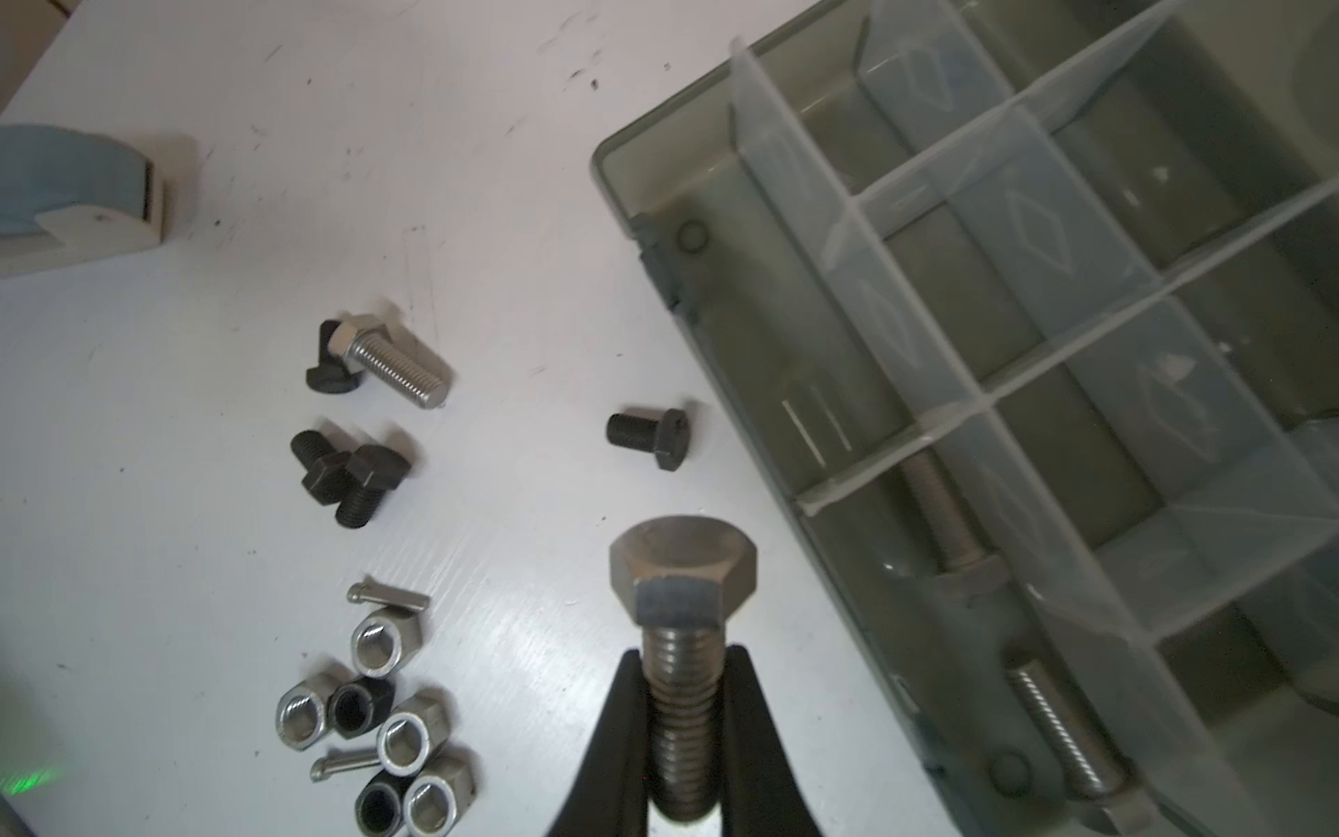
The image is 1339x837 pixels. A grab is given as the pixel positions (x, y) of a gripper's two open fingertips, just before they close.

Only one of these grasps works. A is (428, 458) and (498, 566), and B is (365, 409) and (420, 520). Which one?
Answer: B

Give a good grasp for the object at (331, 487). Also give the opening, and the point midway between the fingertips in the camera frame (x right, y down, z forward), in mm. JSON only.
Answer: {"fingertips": [[361, 553], [374, 423]], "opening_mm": 56, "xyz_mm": [-148, 36, 217]}

